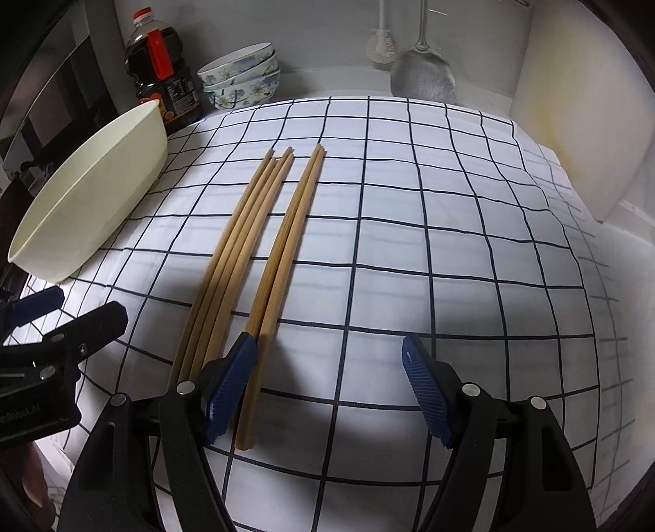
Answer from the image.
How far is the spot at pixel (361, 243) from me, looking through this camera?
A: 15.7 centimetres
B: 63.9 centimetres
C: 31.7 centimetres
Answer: A
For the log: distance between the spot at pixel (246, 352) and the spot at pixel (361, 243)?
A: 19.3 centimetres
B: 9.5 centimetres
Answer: B
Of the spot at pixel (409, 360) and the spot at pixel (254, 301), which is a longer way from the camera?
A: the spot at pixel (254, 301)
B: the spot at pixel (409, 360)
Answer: A
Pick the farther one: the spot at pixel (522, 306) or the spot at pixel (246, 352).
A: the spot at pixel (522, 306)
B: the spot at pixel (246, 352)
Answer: A
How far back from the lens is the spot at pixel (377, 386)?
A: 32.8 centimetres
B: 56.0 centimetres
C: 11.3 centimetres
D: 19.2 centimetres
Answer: C
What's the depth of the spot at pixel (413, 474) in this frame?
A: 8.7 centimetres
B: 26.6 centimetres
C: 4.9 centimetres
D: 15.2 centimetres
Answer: A
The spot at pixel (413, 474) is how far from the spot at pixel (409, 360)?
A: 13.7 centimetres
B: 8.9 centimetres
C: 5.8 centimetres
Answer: C
